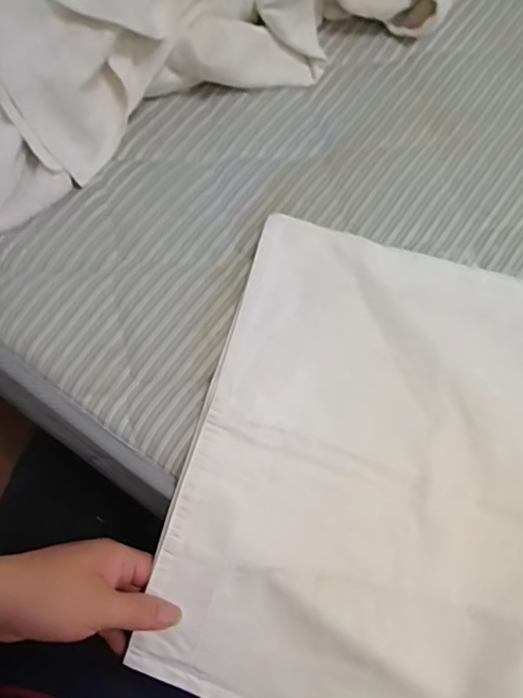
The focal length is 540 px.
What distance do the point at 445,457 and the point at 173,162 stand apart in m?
0.356

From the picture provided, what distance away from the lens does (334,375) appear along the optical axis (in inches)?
17.52

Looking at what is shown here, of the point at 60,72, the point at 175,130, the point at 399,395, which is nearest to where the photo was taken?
the point at 399,395

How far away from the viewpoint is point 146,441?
41.9 centimetres

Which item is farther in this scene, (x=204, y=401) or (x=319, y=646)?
(x=204, y=401)

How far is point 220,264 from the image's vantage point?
19.66 inches

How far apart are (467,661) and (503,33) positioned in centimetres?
60.3

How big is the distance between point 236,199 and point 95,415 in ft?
0.782

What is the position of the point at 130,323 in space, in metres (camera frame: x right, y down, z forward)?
(-0.110, -0.017, 0.459)

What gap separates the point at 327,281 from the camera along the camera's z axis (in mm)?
489

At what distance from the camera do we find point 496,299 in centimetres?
48.8

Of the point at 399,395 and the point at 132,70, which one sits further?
the point at 132,70

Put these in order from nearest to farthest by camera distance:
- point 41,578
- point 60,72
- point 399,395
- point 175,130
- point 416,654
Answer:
1. point 41,578
2. point 416,654
3. point 399,395
4. point 60,72
5. point 175,130

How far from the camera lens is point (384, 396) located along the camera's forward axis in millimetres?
443

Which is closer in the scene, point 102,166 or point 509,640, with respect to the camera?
point 509,640

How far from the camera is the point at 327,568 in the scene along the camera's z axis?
0.389 metres

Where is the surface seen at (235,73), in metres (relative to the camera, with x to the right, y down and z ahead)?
(-0.027, -0.240, 0.557)

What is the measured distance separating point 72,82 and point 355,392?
13.76 inches

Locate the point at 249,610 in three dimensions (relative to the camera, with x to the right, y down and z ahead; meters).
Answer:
(-0.008, 0.197, 0.379)

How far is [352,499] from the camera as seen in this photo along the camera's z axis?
41.0 cm

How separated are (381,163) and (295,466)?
30.5cm

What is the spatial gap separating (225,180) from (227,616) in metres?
0.385

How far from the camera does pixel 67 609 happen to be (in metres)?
0.331
